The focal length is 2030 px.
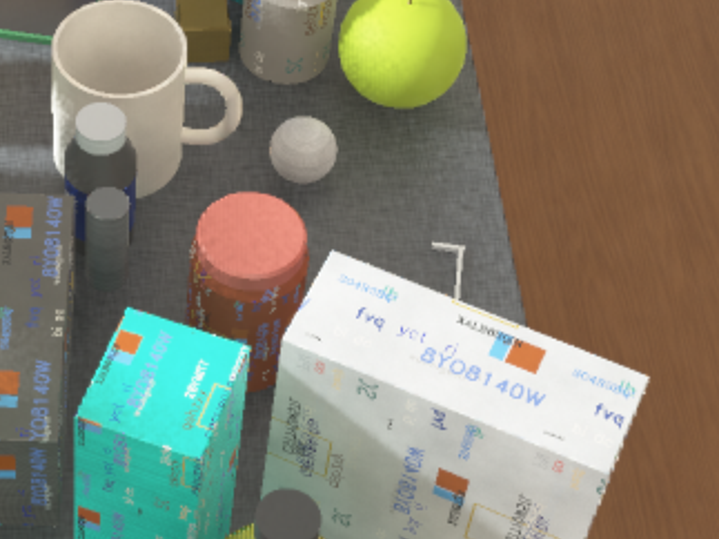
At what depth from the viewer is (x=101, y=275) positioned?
1224mm

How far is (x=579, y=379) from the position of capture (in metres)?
0.982

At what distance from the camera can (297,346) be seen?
977mm

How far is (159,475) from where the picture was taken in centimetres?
97.0

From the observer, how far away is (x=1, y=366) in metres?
1.089

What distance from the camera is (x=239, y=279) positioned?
3.656 feet

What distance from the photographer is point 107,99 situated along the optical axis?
1206mm

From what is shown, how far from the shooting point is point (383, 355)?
0.978m

